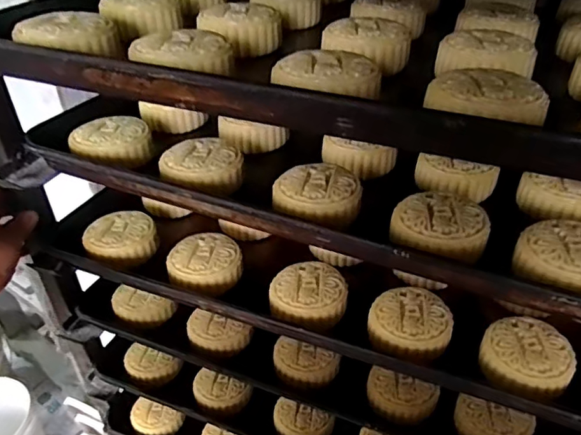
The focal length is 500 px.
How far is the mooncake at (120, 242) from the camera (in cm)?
48.0
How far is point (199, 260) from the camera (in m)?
0.45
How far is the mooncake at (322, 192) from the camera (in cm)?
37.3
